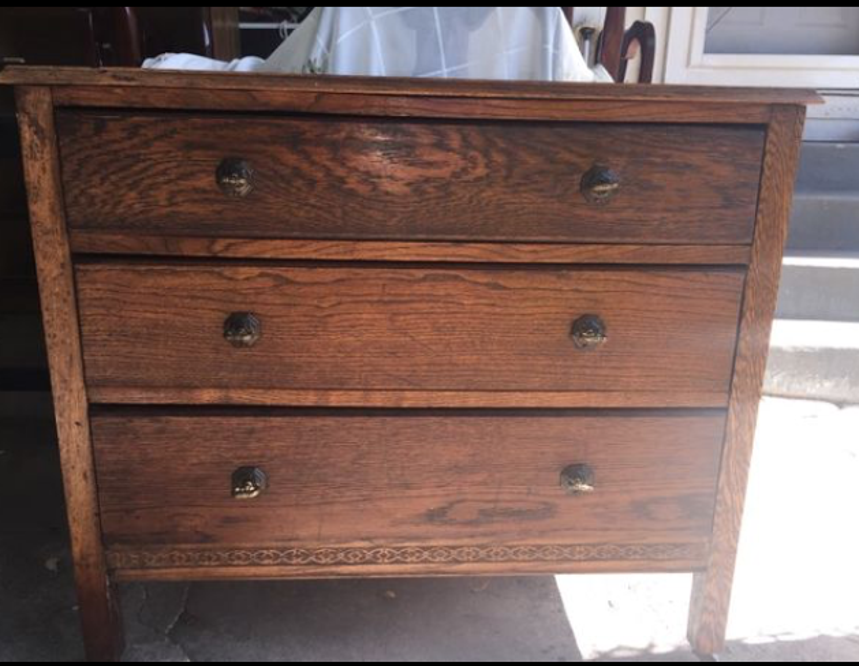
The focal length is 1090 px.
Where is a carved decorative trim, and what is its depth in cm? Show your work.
Pixel: (399, 556)
Opposite edges: (108, 560), (702, 552)
Size in the image = sqrt((702 - 108)^2 + (560 - 552)^2) = 594 px
Real size ≈ 88.7 cm
Distance = focal length * real size / size in the image = 1090 * 88.7 / 594 = 162.8 cm
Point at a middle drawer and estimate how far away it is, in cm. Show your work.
Pixel: (410, 335)
Opposite edges: (82, 329), (732, 335)
Size in the image = sqrt((732 - 82)^2 + (335 - 329)^2) = 650 px
Real size ≈ 91.6 cm
Distance = focal length * real size / size in the image = 1090 * 91.6 / 650 = 153.6 cm
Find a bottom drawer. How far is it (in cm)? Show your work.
Pixel: (403, 486)
Opposite edges: (103, 491), (714, 486)
Size in the image = sqrt((714 - 103)^2 + (491 - 486)^2) = 611 px
Real size ≈ 89.7 cm
Distance = focal length * real size / size in the image = 1090 * 89.7 / 611 = 160.0 cm
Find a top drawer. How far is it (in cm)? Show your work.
Pixel: (413, 176)
Opposite edges: (63, 171), (757, 187)
Size in the image = sqrt((757 - 63)^2 + (187 - 171)^2) = 694 px
Real size ≈ 94.1 cm
Distance = focal length * real size / size in the image = 1090 * 94.1 / 694 = 147.8 cm
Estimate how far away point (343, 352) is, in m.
1.532
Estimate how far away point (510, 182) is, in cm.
147.8
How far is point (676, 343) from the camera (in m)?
1.553
